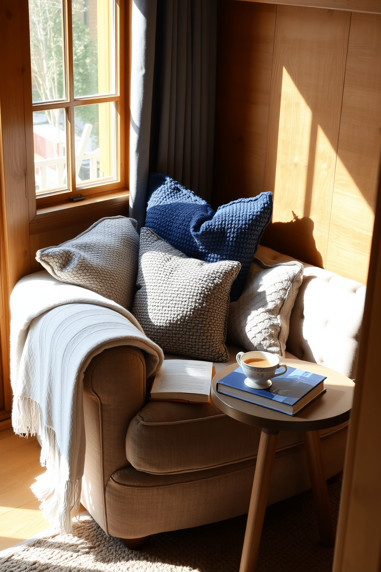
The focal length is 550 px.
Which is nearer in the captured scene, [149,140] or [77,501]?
[77,501]

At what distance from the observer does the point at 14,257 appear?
211 cm

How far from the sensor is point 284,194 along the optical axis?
2.41 meters

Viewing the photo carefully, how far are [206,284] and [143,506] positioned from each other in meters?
0.74

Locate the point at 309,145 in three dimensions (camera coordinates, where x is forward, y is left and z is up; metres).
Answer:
(2.26, -0.49, 0.58)

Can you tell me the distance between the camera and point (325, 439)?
1824 mm

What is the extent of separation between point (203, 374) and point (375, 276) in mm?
1283

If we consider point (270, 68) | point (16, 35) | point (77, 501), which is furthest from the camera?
point (270, 68)

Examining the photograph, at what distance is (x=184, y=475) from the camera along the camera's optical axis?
163cm

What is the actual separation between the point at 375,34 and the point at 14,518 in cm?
208

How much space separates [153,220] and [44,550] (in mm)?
1262

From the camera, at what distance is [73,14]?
2160 millimetres

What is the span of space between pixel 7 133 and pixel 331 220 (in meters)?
1.29

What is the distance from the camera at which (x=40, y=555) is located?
1.68 metres

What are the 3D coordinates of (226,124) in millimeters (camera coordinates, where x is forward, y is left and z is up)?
(2625, -173, 771)

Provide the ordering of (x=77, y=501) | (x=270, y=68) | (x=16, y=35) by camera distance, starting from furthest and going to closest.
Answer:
(x=270, y=68), (x=16, y=35), (x=77, y=501)

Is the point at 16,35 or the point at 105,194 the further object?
the point at 105,194

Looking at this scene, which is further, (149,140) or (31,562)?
(149,140)

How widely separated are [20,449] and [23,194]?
996 millimetres

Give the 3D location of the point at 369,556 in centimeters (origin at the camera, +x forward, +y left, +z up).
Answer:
(50, -16, -25)

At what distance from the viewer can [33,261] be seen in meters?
2.19

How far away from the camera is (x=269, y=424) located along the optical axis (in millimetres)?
1367

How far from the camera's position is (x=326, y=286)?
201cm
